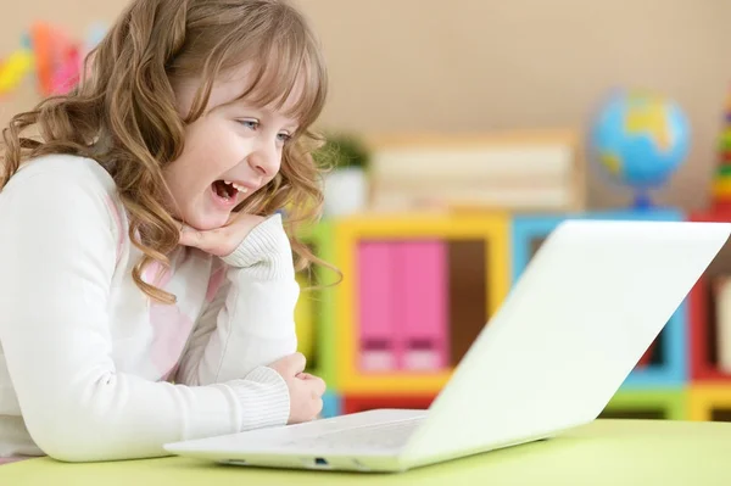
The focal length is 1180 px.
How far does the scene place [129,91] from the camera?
3.67 feet

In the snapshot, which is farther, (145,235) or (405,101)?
(405,101)

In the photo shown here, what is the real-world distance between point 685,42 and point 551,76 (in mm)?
342

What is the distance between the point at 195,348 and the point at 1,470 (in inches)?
16.1

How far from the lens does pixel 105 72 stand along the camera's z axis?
117 centimetres

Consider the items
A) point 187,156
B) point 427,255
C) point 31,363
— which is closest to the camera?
point 31,363

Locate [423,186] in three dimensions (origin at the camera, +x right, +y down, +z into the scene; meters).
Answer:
(0.14, -0.13, 2.82)

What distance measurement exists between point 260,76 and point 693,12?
2.11 metres

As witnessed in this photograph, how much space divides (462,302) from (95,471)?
218 centimetres

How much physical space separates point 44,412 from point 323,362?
5.82ft

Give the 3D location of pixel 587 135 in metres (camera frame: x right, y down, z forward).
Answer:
(0.56, -0.27, 2.97)

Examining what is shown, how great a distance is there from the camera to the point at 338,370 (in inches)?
106

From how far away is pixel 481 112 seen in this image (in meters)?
3.05

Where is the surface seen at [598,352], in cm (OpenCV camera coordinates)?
(18, 8, 91)

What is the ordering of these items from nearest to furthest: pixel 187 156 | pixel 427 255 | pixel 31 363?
1. pixel 31 363
2. pixel 187 156
3. pixel 427 255

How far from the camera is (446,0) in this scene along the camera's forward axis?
3.07 meters

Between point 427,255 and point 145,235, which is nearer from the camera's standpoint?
point 145,235

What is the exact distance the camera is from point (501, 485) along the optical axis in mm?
744

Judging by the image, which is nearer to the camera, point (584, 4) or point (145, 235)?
point (145, 235)

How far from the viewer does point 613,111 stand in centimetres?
275

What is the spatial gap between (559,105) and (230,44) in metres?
2.00

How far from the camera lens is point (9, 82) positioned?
2.97m

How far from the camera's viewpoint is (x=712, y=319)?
2.87 meters
